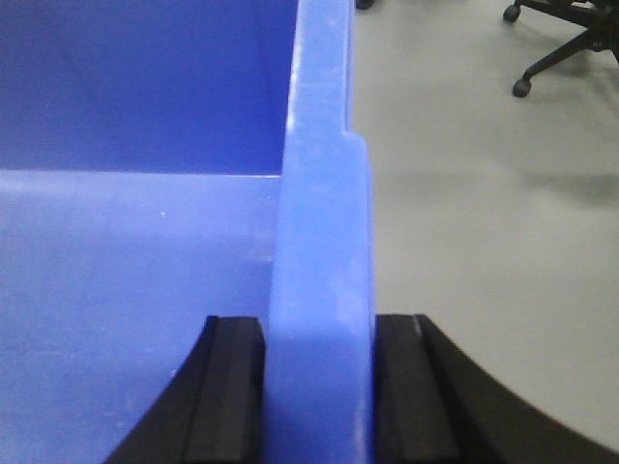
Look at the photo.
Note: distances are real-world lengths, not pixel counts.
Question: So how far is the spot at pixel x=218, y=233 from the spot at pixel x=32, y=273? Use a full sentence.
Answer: From the spot at pixel x=218, y=233 to the spot at pixel x=32, y=273 it is 11.9 cm.

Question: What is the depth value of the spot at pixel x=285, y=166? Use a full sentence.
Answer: Relative to the camera, the spot at pixel x=285, y=166 sits at a depth of 12.3 cm.

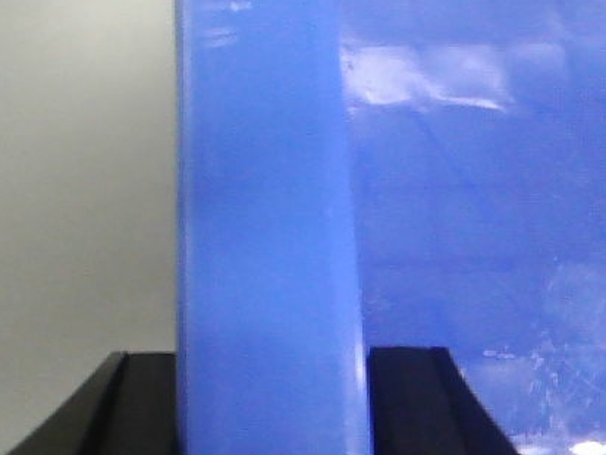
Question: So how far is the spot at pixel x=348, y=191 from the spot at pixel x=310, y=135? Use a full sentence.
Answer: From the spot at pixel x=348, y=191 to the spot at pixel x=310, y=135 it is 0.8 cm.

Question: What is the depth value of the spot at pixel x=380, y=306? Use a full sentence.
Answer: Relative to the camera, the spot at pixel x=380, y=306 sits at a depth of 26.2 cm.

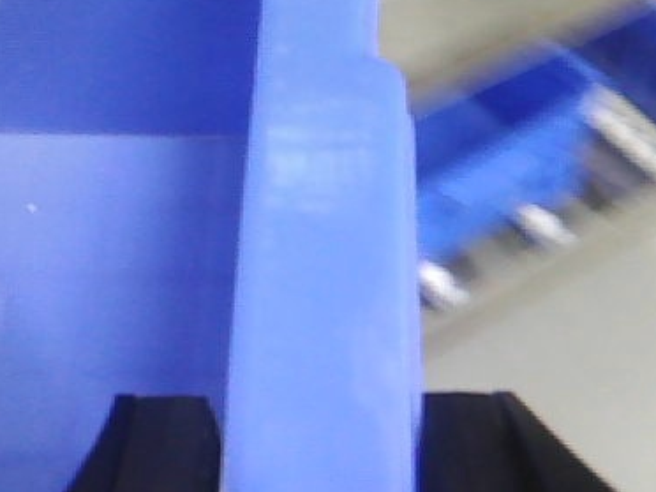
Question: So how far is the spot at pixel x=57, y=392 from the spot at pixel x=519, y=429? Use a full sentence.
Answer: From the spot at pixel x=57, y=392 to the spot at pixel x=519, y=429 it is 22.4 cm.

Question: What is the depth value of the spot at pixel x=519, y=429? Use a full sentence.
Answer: Relative to the camera, the spot at pixel x=519, y=429 sits at a depth of 10.2 cm.

